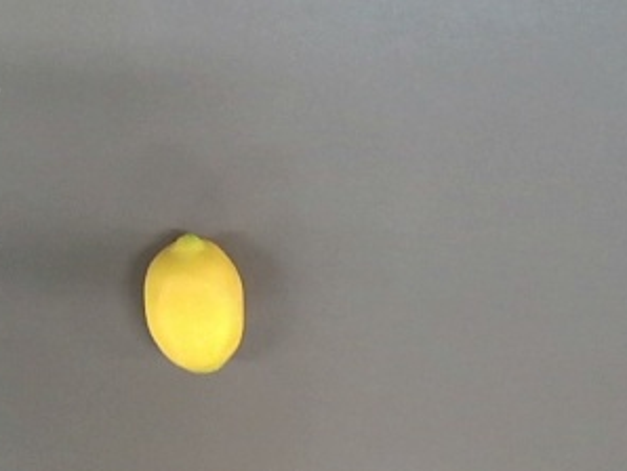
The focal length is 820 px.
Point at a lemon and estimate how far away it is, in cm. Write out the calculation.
Position in the image: (194, 291)
Edges: (193, 234), (193, 371)
Span in the image = 371 − 234 = 137 px
True span ≈ 8.8 cm
Depth = focal length × true span / span in the image = 820 × 8.8 / 137 = 52.7 cm
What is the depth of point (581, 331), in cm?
57.3
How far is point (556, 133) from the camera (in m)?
0.521
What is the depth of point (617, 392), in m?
0.592
